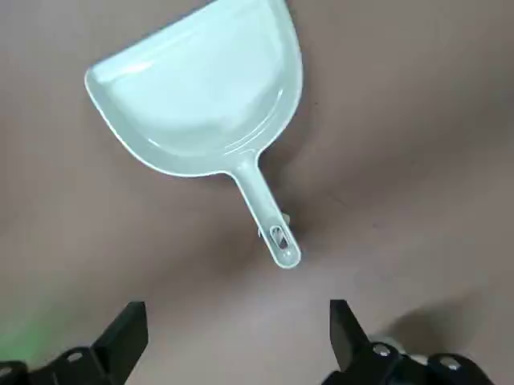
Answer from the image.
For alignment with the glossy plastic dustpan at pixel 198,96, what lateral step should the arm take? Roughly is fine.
left 6 cm
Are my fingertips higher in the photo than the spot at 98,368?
yes
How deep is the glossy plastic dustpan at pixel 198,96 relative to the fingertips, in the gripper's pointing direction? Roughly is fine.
24 cm
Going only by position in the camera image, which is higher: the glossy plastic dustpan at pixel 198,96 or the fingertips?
the glossy plastic dustpan at pixel 198,96
